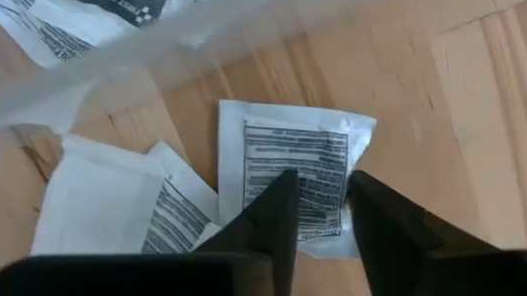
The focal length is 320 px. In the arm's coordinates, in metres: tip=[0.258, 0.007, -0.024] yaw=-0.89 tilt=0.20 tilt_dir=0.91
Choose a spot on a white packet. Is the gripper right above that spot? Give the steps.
White packet: pixel (276, 138)
Spot straight below the gripper: (327, 182)
Gap right in the picture ≈ -0.015 m
Gap up in the picture ≈ 0.018 m
Picture right, in the arm's axes = (cos(yaw), sin(yaw)) = (cos(-0.89), sin(-0.89)) = (0.629, -0.777)
Picture up, in the arm's axes = (-sin(yaw), cos(yaw)) = (0.777, 0.629)
Move = gap right * picture right + gap up * picture up = -0.015 * (0.629, -0.777) + 0.018 * (0.777, 0.629) = (0.005, 0.023) m
New position = tip + move = (0.258, 0.007) + (0.005, 0.023) = (0.263, 0.030) m
Distance to move = sqrt(0.005^2 + 0.023^2) = 0.024 m
Lined up (within 0.02 m)? 0.024 >= 0.02, so no
